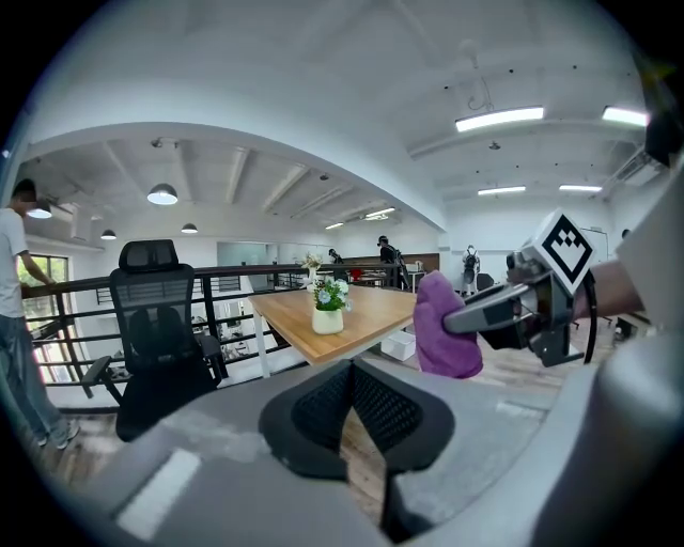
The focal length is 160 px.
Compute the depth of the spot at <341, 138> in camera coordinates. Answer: 169.8 cm
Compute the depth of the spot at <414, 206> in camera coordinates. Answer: 297.5 cm
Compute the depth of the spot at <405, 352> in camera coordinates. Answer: 145.9 cm
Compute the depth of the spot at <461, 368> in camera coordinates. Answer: 15.8 cm
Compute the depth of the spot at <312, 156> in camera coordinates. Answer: 145.4 cm
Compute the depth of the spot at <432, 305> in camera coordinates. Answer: 19.3 cm
